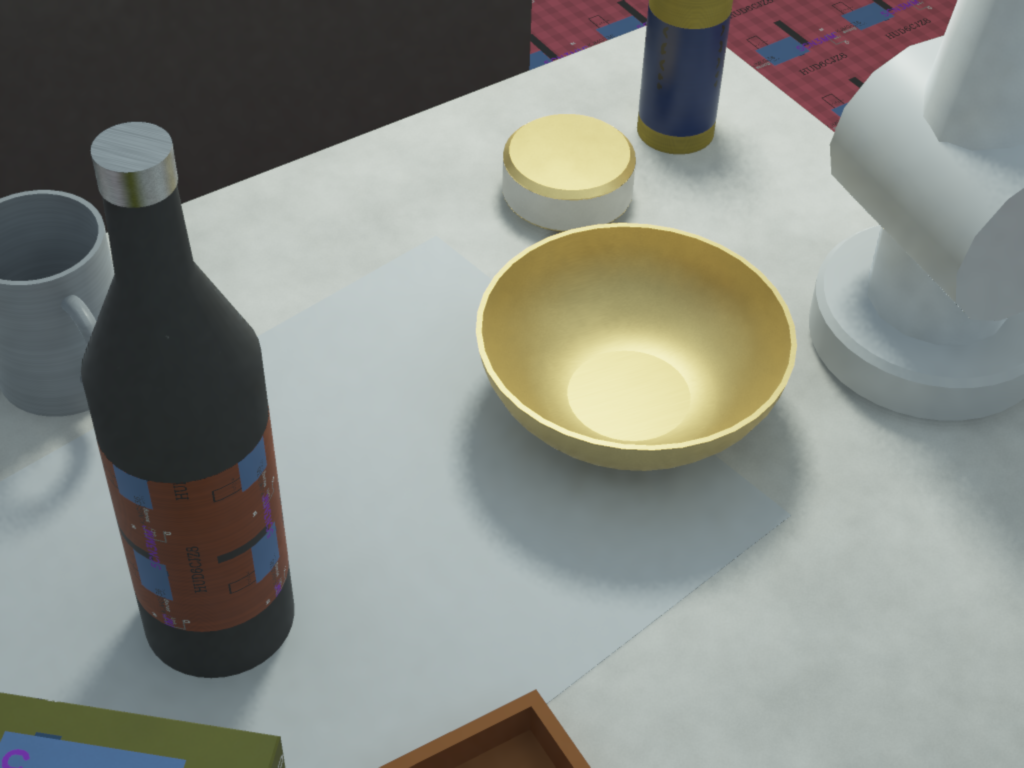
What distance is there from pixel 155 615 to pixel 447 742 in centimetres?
15.2

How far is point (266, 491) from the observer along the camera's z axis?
0.74 metres

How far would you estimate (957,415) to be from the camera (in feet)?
3.03

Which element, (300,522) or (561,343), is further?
(561,343)

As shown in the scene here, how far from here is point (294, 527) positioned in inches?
34.21

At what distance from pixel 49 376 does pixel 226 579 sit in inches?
8.36

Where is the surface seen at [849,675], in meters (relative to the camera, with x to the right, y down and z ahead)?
(0.168, 0.145, 0.813)

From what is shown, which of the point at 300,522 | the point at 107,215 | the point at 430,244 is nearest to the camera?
the point at 107,215

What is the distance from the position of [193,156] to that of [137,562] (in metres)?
0.62

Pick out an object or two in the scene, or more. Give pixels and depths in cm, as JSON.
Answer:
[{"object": "mug", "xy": [52, 305], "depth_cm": 86.0}, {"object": "bowl", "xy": [635, 344], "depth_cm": 96.2}]

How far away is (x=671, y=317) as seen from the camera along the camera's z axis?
38.00 inches

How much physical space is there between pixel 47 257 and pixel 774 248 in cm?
44.3

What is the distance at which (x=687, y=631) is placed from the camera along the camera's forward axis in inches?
32.65

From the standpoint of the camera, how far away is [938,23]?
2406mm

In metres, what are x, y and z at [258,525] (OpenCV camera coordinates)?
(-0.115, 0.064, 0.742)

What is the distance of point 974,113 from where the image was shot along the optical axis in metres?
0.82

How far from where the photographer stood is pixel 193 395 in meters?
0.67

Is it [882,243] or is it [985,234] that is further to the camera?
[882,243]
